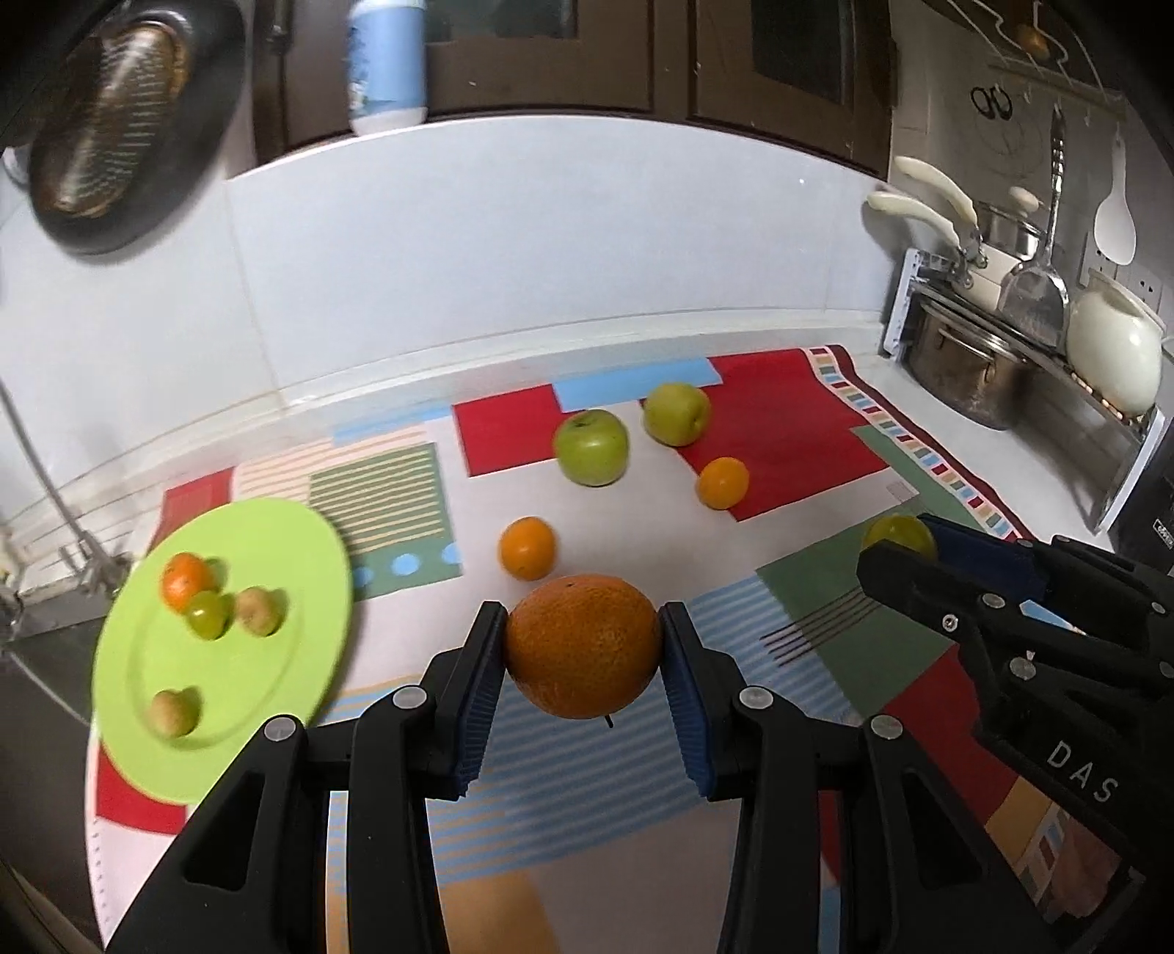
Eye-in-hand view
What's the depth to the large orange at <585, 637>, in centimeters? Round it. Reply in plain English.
From the viewpoint of this photo, the large orange at <585, 637> is 10 cm away.
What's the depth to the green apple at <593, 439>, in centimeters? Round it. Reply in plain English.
From the viewpoint of this photo, the green apple at <593, 439> is 28 cm away.
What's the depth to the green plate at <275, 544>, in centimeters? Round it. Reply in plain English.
From the viewpoint of this photo, the green plate at <275, 544> is 25 cm away.
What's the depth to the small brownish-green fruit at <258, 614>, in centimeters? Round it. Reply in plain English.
From the viewpoint of this photo, the small brownish-green fruit at <258, 614> is 19 cm away.
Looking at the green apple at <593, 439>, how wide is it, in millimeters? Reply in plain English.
To grasp the green apple at <593, 439>, the gripper must open about 48 mm.
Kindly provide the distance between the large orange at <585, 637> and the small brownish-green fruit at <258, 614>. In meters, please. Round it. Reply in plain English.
distance from the large orange at <585, 637> to the small brownish-green fruit at <258, 614> is roughly 0.20 m
